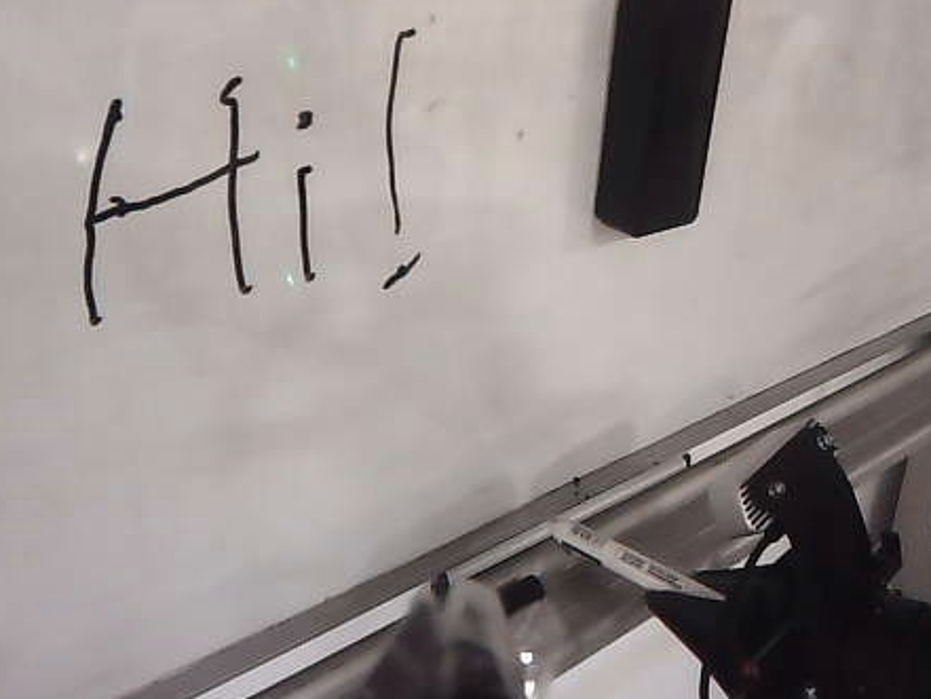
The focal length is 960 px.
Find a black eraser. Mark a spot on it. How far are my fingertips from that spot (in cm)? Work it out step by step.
Where the fingertips would meet: pixel (437, 633), depth ≈ 9.5 cm
Black eraser: pixel (674, 5), depth ≈ 41.4 cm
Ahead = object depth - fingertip depth = 41.4 - 9.5 = 31.9 cm
Right of the fingertips ≈ 7.1 cm
Down from the fingertips ≈ -14.4 cm
Distance = sqrt(ahead^2 + right^2 + down^2) = sqrt(31.9^2 + 7.1^2 + (-14.4)^2) = 35.7 cm
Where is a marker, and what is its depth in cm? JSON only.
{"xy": [577, 537], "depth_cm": 53.5}
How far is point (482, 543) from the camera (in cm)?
50.9
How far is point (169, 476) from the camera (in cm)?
37.1
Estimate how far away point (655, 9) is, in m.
0.41
